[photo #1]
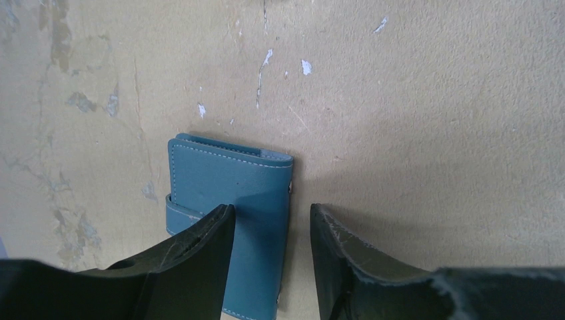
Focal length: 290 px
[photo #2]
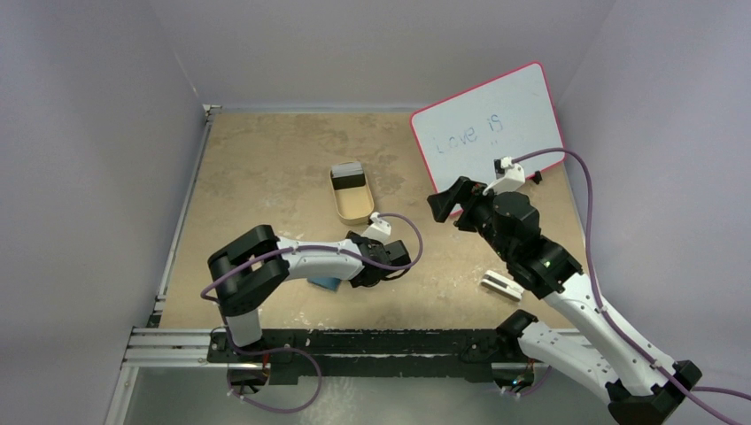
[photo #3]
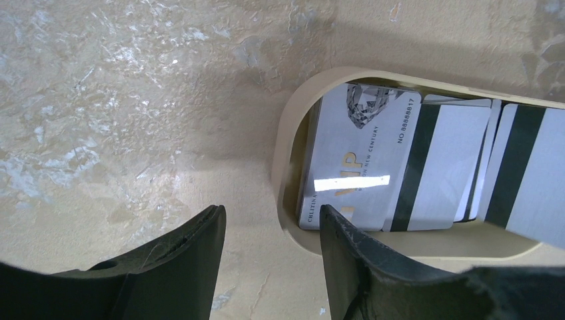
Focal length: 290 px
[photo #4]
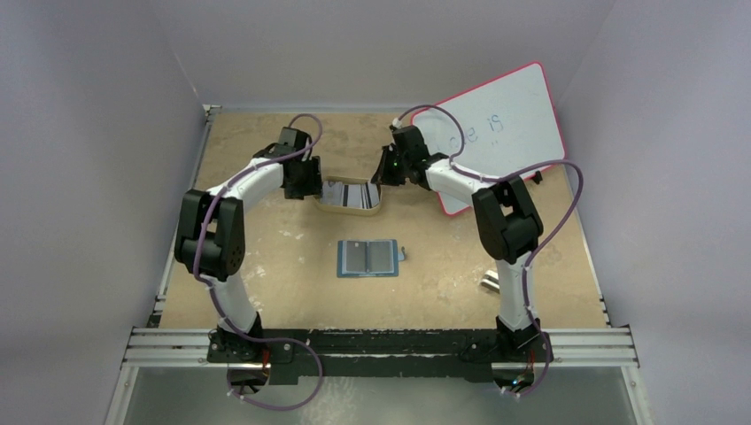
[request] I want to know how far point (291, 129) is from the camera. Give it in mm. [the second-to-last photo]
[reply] It's roughly 125 millimeters from the lens.
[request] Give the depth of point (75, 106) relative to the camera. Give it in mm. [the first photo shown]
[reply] 232 millimeters.
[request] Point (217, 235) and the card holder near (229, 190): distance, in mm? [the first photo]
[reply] That's roughly 50 millimeters.
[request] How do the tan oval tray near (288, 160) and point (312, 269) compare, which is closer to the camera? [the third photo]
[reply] The closer one is the tan oval tray near (288, 160).
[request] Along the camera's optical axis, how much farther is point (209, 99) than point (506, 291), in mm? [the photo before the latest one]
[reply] Roughly 126 millimeters.
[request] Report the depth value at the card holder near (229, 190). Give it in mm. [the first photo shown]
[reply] 156 millimeters, roughly.
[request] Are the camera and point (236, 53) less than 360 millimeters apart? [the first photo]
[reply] yes
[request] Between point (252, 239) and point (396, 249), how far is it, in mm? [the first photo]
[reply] Around 75 millimeters, point to point.
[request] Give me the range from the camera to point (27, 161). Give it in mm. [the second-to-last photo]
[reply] Around 153 millimeters.
